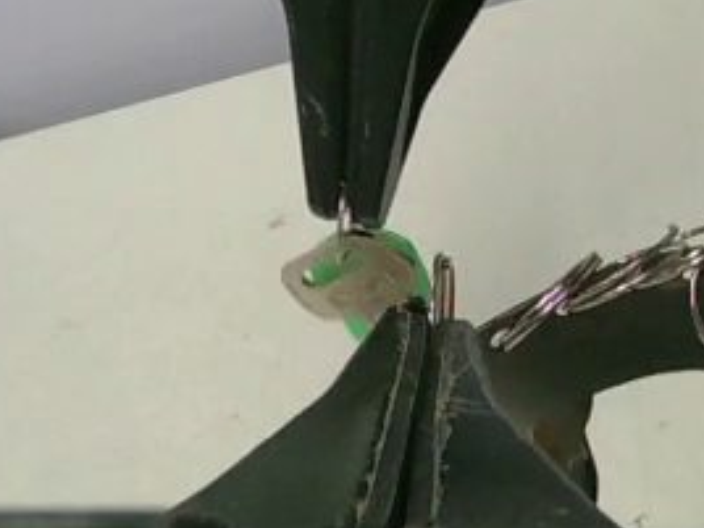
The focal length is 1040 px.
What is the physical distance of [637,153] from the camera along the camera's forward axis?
0.559 metres

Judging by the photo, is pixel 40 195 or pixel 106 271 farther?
pixel 40 195

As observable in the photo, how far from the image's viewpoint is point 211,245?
65.8 cm

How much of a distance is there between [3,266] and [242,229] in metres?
0.190

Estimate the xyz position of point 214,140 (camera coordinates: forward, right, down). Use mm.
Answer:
(744, -96, -88)

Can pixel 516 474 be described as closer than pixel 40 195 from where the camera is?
Yes

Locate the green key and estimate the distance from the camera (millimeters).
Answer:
[353, 277], 197 millimeters

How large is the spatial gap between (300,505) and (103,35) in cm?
82.2

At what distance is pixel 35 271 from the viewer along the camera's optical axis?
71.7cm

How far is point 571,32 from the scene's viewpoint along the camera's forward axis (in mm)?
664

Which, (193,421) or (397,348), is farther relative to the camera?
(193,421)

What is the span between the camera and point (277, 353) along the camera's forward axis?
22.31 inches

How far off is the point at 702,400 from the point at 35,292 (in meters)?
0.444

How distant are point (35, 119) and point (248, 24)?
22.8 centimetres

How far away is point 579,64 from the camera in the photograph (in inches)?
25.07

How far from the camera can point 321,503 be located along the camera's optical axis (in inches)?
3.27

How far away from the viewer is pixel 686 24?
2.039ft

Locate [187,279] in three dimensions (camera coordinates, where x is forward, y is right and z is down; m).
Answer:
(0.644, -0.098, 0.009)
